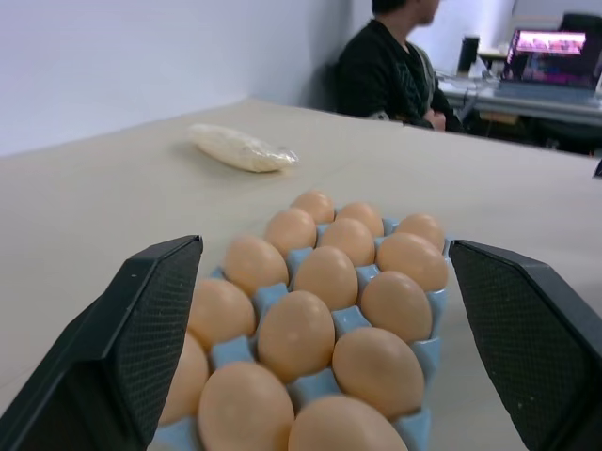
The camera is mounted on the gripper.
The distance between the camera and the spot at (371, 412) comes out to 15 centimetres.
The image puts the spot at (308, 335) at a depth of 18 centimetres.
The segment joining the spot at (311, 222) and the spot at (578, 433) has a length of 23 centimetres.
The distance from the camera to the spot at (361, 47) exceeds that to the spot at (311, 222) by 70 centimetres.
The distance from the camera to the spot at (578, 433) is 6 centimetres.
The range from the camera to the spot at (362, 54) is 97 centimetres.
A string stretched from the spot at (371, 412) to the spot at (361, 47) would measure 101 centimetres.
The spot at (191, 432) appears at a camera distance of 15 centimetres.
